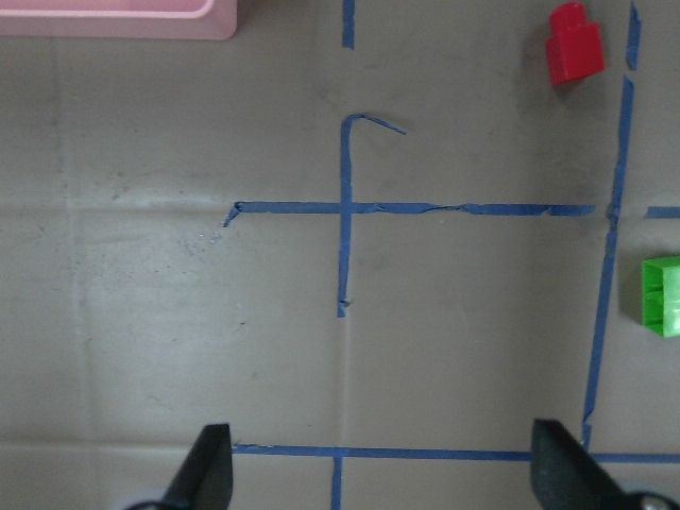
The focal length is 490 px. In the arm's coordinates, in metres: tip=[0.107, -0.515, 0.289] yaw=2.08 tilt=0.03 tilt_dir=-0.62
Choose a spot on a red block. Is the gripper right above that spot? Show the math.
Red block: pixel (574, 44)
Spot straight below the gripper: (363, 278)
Offset right in the picture ≈ 0.167 m
Offset up in the picture ≈ 0.188 m
Picture right, in the arm's axes = (cos(yaw), sin(yaw)) = (cos(2.08), sin(2.08)) = (-0.487, 0.873)
Picture up, in the arm's axes = (-sin(yaw), cos(yaw)) = (-0.873, -0.487)
Move = offset right × picture right + offset up × picture up = 0.167 × (-0.487, 0.873) + 0.188 × (-0.873, -0.487) = (-0.245, 0.054) m
Goal = tip + move = (0.107, -0.515) + (-0.245, 0.054) = (-0.138, -0.461) m
Distance to move = √((-0.245)² + 0.054²) = 0.251 m
Lined up (within 0.02 m)? 0.251 ≥ 0.02, so no
